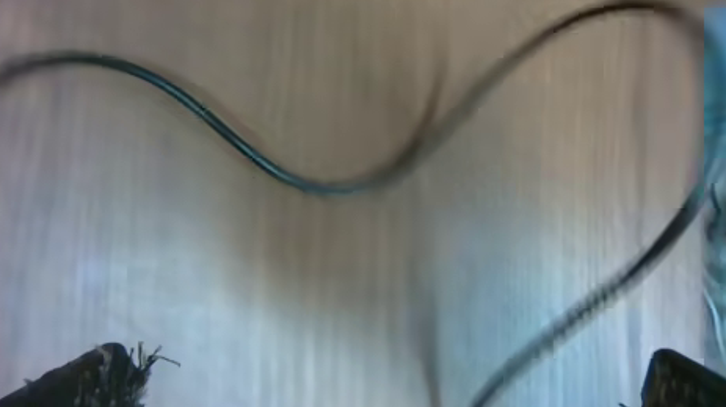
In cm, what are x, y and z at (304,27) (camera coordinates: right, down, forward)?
(-2.9, -9.0, 25.8)

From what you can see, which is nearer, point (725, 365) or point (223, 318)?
point (223, 318)

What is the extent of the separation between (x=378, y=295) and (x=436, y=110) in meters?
0.102

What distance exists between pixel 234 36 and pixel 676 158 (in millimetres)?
265

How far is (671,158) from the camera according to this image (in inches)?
11.70

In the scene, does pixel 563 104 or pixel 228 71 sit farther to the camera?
pixel 563 104

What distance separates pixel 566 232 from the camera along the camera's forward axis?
284 mm

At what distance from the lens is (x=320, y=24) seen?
0.850ft

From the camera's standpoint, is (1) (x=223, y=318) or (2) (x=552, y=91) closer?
(1) (x=223, y=318)

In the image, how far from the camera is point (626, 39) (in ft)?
0.956

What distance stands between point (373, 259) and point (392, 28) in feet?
0.398

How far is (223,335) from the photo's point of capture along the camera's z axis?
0.251 meters

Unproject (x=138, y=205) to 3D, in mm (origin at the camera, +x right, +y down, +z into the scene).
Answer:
(-104, 1, 244)

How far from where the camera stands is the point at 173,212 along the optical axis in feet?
0.809

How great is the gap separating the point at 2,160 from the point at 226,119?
9.7cm

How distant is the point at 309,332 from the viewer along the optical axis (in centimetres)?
25.8

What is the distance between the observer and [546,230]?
282mm

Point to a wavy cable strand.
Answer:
(294, 177)
